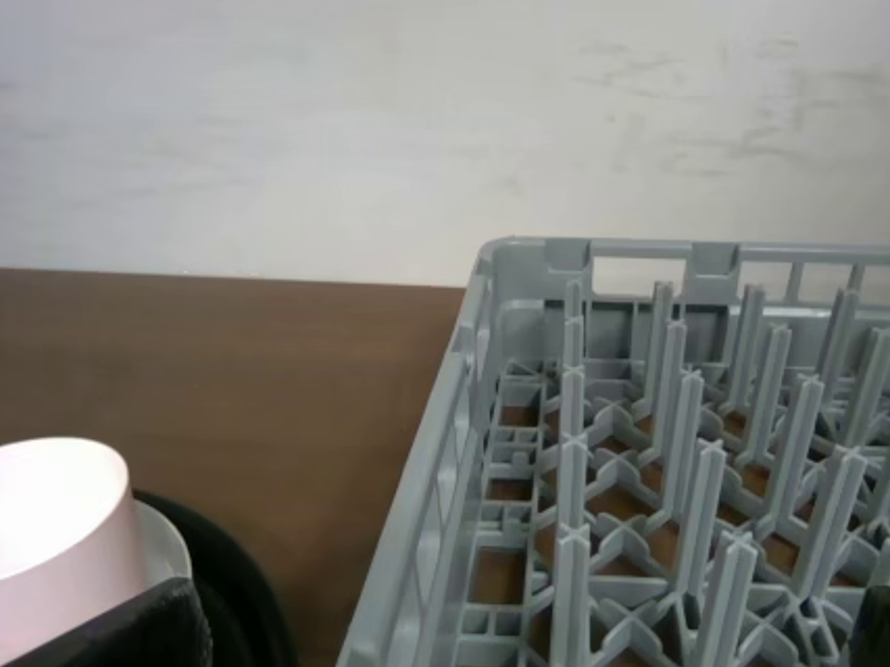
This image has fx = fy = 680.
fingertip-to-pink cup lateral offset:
left 20.4 centimeters
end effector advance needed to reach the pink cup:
13.4 centimeters
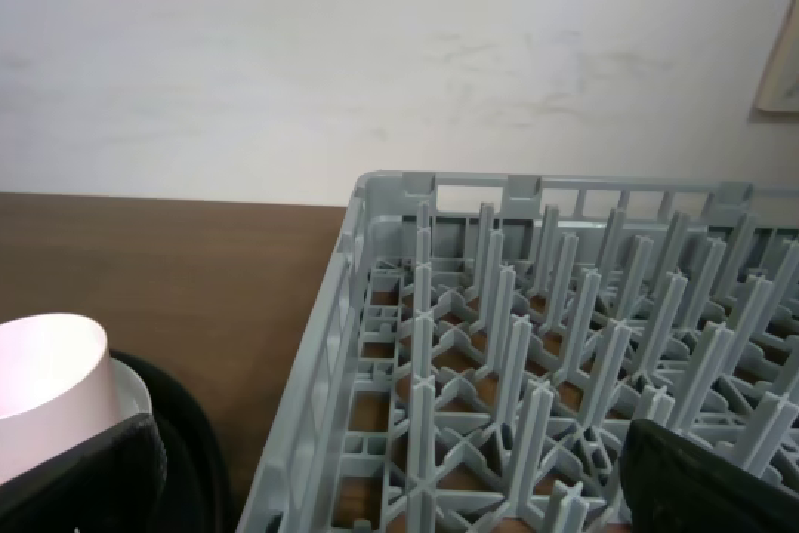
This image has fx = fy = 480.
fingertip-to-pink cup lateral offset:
left 20.3 centimeters
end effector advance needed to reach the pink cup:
13.3 centimeters
